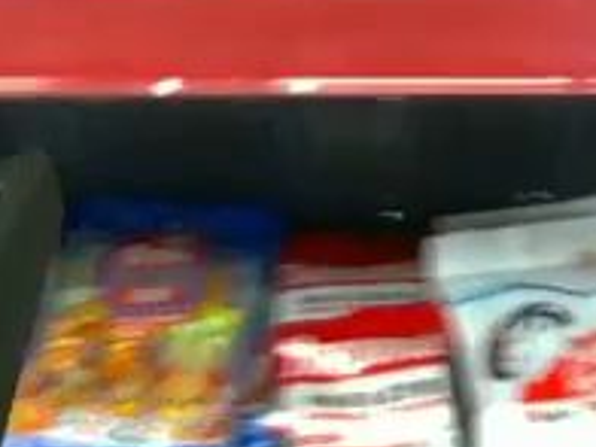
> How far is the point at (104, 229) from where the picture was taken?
Maybe 0.78 metres.
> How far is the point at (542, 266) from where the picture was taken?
Maybe 0.71 metres.
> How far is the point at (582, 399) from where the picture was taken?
Maybe 0.65 metres.
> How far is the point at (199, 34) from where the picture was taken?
Maybe 0.34 metres.
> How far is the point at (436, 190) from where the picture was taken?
Maybe 0.79 metres.
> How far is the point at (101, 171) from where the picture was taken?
Maybe 0.80 metres.
